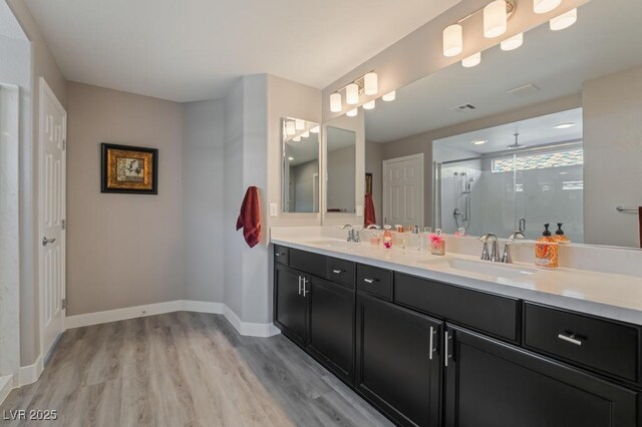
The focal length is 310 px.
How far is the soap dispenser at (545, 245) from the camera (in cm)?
146.9
